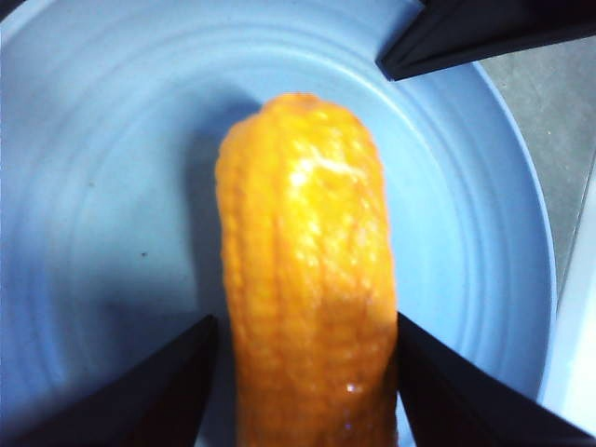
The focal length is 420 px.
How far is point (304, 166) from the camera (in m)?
0.101
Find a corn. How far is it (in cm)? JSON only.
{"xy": [309, 279], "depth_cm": 9.9}
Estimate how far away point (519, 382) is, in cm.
17.8
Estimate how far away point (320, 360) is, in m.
0.098
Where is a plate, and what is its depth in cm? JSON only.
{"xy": [125, 92], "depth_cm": 12.4}
